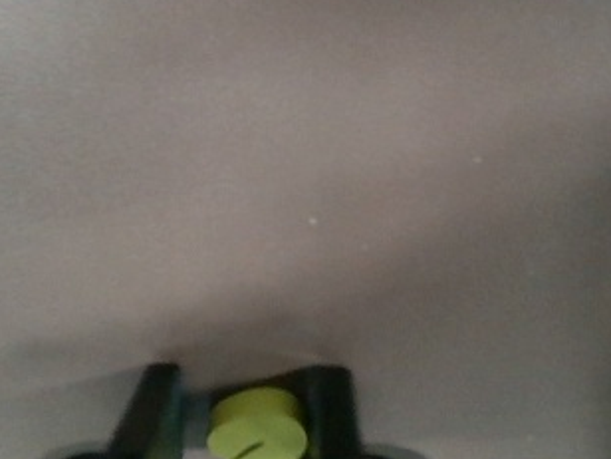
depth of the spot at pixel 16,390	16.1 cm
larger camera distance the spot at pixel 298,88 or the spot at pixel 475,332	the spot at pixel 475,332
depth to the spot at pixel 246,356	15.8 cm
depth reading for the spot at pixel 383,342	15.7 cm
